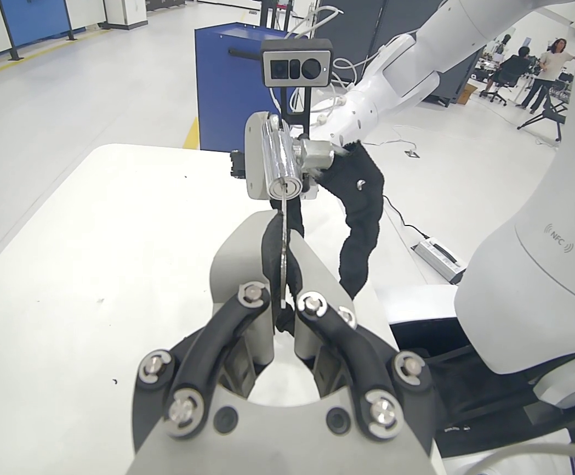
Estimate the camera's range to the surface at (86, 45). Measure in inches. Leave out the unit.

139.1

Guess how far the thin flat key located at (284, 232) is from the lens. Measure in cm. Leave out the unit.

13.0

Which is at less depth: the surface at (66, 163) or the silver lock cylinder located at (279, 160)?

silver lock cylinder located at (279, 160)

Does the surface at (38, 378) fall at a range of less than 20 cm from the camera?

no

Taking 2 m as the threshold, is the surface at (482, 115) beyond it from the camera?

yes

